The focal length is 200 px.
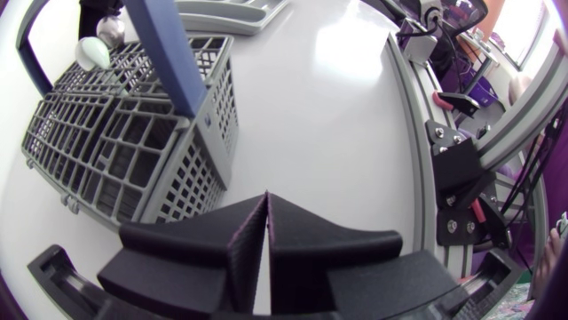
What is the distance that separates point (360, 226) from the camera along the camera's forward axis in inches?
7.27

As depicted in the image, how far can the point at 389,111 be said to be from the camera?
0.883 feet

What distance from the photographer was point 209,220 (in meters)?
0.061

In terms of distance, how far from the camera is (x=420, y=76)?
265 millimetres

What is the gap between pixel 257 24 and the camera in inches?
12.48

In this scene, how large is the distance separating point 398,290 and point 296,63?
32.7 cm

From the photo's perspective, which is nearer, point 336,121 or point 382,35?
point 336,121

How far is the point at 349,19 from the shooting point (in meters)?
0.444

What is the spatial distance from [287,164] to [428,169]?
0.165 m

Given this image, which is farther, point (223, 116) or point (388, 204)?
point (388, 204)

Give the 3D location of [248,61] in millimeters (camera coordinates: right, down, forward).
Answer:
(-45, -136, 307)

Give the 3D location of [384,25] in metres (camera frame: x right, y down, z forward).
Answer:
(0.327, -0.359, 0.462)

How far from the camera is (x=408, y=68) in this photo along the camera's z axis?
0.271m

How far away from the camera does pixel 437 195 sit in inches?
6.16

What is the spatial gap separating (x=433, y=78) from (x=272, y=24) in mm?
348

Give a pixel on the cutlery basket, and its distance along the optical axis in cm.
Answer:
[192,178], 12.3 cm

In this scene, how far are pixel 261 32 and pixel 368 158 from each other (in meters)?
0.315

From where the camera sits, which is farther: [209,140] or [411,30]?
[411,30]
